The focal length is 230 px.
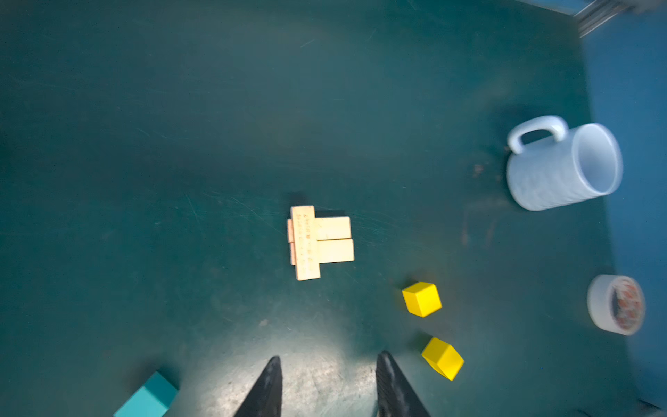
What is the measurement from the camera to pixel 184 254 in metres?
0.247

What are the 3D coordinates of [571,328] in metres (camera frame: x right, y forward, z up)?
(0.409, 0.391, -0.152)

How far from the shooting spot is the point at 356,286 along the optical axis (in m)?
0.296

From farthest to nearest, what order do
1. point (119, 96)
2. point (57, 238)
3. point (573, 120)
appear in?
point (573, 120), point (119, 96), point (57, 238)

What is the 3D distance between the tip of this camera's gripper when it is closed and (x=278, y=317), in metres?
0.187

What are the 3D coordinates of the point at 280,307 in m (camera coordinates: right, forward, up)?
(-0.055, 0.269, -0.083)

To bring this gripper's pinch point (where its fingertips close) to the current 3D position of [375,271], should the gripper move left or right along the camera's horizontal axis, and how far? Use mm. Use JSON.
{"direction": "right", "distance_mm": 61}

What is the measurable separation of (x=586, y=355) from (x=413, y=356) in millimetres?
343

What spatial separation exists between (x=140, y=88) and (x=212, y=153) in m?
0.094

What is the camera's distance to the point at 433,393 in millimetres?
313

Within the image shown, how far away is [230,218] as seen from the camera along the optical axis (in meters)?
0.262

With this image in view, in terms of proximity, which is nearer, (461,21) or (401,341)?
(401,341)

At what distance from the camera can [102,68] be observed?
24.0 cm

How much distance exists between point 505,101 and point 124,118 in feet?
1.759

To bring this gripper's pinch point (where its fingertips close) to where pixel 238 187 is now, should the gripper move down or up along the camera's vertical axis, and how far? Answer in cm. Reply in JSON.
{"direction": "up", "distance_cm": 9.6}

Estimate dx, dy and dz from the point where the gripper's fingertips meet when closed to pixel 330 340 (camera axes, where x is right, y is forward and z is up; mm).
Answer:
(3, 188, -72)

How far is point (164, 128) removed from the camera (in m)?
0.251

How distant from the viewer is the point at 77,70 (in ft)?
0.769

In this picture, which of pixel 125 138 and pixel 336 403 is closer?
pixel 125 138

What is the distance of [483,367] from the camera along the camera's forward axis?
338 mm

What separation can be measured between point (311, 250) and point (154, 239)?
16.2 centimetres

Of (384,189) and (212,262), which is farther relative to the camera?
(384,189)

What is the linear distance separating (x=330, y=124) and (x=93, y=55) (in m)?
0.252

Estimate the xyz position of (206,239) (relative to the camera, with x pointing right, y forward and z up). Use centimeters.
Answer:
(-13.3, 25.4, -0.9)

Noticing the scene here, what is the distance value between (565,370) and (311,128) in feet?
1.757

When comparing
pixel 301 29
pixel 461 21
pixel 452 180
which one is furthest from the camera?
pixel 461 21

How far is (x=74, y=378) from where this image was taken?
8.48 inches
